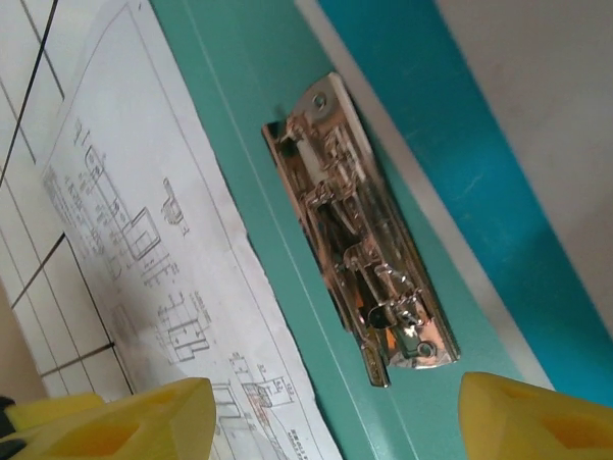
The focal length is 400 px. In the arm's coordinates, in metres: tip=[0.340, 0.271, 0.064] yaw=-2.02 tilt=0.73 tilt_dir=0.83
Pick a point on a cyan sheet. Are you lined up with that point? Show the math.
Cyan sheet: pixel (479, 173)
Going straight down, the gripper lands at: (429, 327)
Offset right in the image: about 0.011 m
Offset up in the image: about 0.048 m
Image right, in the arm's axes = (cos(yaw), sin(yaw)) = (cos(-2.02), sin(-2.02)) = (-0.434, -0.901)
Image up, in the arm's axes = (-sin(yaw), cos(yaw)) = (0.901, -0.434)
Move = offset right * image right + offset up * image up = 0.011 * (-0.434, -0.901) + 0.048 * (0.901, -0.434) = (0.038, -0.031) m
Goal = tip + move = (0.340, 0.271) + (0.038, -0.031) = (0.378, 0.240) m
Length of the move = sqrt(0.038^2 + (-0.031)^2) = 0.049 m
Lined up (within 0.02 m)? 0.049 >= 0.02, so no
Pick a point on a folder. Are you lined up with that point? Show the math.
Folder: pixel (256, 153)
Going straight down, the gripper lands at: (429, 327)
Offset right in the image: about -0.078 m
Offset up in the image: about 0.053 m
Image right, in the arm's axes = (cos(yaw), sin(yaw)) = (cos(-2.02), sin(-2.02)) = (-0.434, -0.901)
Image up, in the arm's axes = (-sin(yaw), cos(yaw)) = (0.901, -0.434)
Move = offset right * image right + offset up * image up = -0.078 * (-0.434, -0.901) + 0.053 * (0.901, -0.434) = (0.082, 0.047) m
Goal = tip + move = (0.340, 0.271) + (0.082, 0.047) = (0.422, 0.318) m
Length of the move = sqrt(0.082^2 + 0.047^2) = 0.095 m
Lined up (within 0.02 m)? 0.095 >= 0.02, so no
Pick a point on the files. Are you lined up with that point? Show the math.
Files: pixel (154, 256)
Going straight down, the gripper lands at: (429, 327)
Offset right in the image: about -0.176 m
Offset up in the image: about -0.008 m, after correcting for the viewing angle (in raw pixels, the point is above the landing spot)
Image right, in the arm's axes = (cos(yaw), sin(yaw)) = (cos(-2.02), sin(-2.02)) = (-0.434, -0.901)
Image up, in the arm's axes = (-sin(yaw), cos(yaw)) = (0.901, -0.434)
Move = offset right * image right + offset up * image up = -0.176 * (-0.434, -0.901) + (-0.008) * (0.901, -0.434) = (0.069, 0.162) m
Goal = tip + move = (0.340, 0.271) + (0.069, 0.162) = (0.409, 0.433) m
Length of the move = sqrt(0.069^2 + 0.162^2) = 0.176 m
Lined up (within 0.02 m)? 0.176 >= 0.02, so no
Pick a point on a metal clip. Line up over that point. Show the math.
Metal clip: pixel (352, 235)
Going straight down, the gripper lands at: (429, 327)
Offset right in the image: about -0.027 m
Offset up in the image: about 0.027 m
Image right, in the arm's axes = (cos(yaw), sin(yaw)) = (cos(-2.02), sin(-2.02)) = (-0.434, -0.901)
Image up, in the arm's axes = (-sin(yaw), cos(yaw)) = (0.901, -0.434)
Move = offset right * image right + offset up * image up = -0.027 * (-0.434, -0.901) + 0.027 * (0.901, -0.434) = (0.036, 0.013) m
Goal = tip + move = (0.340, 0.271) + (0.036, 0.013) = (0.376, 0.284) m
Length of the move = sqrt(0.036^2 + 0.013^2) = 0.038 m
Already lined up (within 0.02 m)? 0.038 >= 0.02, so no
